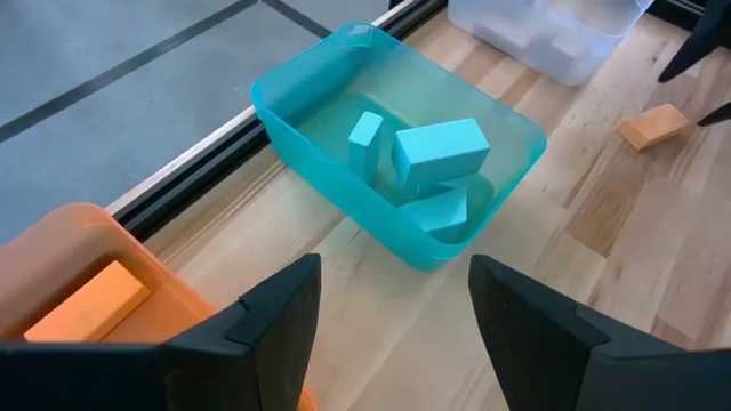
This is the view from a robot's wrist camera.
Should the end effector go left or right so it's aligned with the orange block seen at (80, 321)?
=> Left
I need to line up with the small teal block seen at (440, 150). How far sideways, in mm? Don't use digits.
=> Right: thirty-eight millimetres
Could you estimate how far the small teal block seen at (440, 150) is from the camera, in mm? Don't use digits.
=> Two hundred fifty millimetres
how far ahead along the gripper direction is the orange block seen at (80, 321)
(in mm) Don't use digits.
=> Eighty-five millimetres
